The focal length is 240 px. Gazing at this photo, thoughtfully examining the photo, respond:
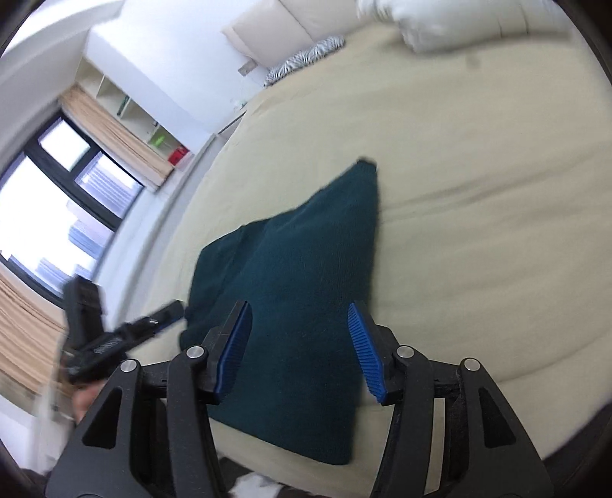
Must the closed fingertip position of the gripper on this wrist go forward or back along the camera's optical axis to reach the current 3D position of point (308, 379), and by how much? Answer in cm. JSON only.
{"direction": "forward", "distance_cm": 3.4}

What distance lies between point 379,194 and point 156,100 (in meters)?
2.36

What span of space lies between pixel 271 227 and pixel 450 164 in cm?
23.3

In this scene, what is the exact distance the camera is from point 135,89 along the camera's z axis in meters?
1.47

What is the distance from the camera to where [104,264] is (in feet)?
5.91

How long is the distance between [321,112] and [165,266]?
0.54m

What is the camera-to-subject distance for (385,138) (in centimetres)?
28.5

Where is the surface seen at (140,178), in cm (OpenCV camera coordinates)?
(-175.9, -76.6, 213.3)

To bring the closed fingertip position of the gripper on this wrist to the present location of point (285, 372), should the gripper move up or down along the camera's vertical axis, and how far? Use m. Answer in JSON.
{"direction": "down", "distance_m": 0.067}

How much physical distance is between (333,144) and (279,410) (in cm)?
36.9

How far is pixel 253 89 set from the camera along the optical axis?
70.89 inches

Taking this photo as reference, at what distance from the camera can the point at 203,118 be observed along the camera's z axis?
1864 mm

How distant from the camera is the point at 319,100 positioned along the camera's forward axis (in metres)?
0.52

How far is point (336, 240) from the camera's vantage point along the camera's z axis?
0.23 m

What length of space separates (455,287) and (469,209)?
0.07 meters

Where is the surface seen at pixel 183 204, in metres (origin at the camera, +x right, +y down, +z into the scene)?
(-0.807, -0.303, 1.508)

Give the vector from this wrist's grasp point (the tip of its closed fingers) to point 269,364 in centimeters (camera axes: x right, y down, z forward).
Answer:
(-2.7, 6.8, 6.3)

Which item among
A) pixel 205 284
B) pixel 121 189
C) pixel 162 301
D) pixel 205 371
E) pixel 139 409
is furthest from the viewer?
pixel 121 189

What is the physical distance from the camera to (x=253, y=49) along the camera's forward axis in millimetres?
1357

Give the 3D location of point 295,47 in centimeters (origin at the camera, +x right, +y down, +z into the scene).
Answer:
(-1.5, -147.3, 128.1)

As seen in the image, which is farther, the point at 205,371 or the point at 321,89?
the point at 321,89

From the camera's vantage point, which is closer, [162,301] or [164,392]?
[164,392]

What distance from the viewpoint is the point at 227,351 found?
8.0 centimetres

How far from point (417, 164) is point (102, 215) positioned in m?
2.72

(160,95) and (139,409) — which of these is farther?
(160,95)

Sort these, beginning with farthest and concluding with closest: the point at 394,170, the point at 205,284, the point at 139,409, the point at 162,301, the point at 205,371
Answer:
the point at 162,301, the point at 205,284, the point at 394,170, the point at 205,371, the point at 139,409

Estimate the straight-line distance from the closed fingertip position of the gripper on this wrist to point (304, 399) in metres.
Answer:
0.08
